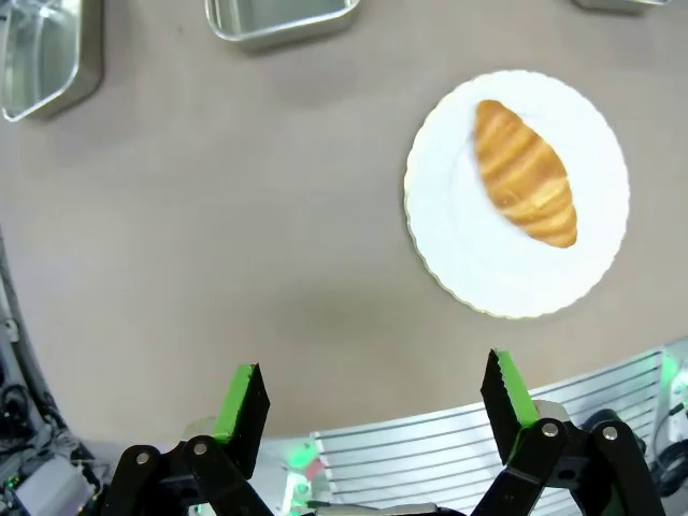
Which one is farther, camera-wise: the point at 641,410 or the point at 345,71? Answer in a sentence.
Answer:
Given the point at 641,410 and the point at 345,71, the farther one from the lens is the point at 641,410.
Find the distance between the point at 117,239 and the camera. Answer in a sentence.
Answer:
Looking through the camera, the point at 117,239 is about 35.8 centimeters away.
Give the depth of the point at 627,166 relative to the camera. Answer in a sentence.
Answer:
The point at 627,166 sits 31.5 centimeters from the camera.
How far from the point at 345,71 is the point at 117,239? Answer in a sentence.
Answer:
The straight-line distance between the point at 117,239 and the point at 345,71 is 28.0 centimeters.
